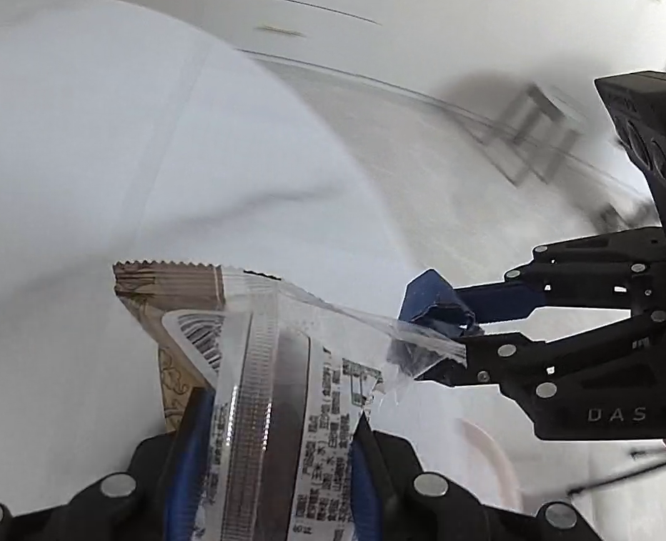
| distance pixel (201,424) to pixel (468,8) (mm) | 2103 |
| pixel (499,218) camera range (mm) | 1746 |
| pixel (468,8) vs pixel (201,424) nearer | pixel (201,424) |
| camera-nearest of pixel (289,16) and pixel (370,374) | pixel (370,374) |
| range to pixel (279,395) (mm) | 94 |
| pixel (316,404) depth (mm) | 95 |
